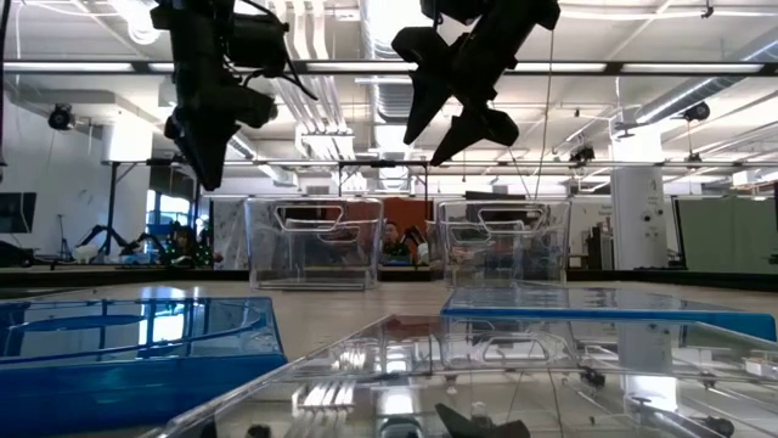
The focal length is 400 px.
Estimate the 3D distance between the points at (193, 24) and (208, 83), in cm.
11.5
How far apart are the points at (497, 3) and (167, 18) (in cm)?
38.3
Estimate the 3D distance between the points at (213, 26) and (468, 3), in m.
0.30
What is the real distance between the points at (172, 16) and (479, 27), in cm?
35.7
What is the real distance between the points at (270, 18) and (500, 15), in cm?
29.7
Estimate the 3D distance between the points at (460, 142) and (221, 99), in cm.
26.3
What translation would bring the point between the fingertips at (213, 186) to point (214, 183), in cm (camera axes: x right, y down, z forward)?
0.7, -0.3, -1.3
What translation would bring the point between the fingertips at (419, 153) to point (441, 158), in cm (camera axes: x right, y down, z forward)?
2.6, 0.4, 0.8
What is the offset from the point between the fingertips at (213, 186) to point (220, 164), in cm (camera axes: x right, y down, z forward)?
1.4, -2.5, -1.3
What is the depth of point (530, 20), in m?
0.43
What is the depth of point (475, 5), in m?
0.45
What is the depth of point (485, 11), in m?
0.44
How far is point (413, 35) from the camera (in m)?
0.39
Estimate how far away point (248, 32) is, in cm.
49.1
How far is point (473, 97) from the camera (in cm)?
44.6
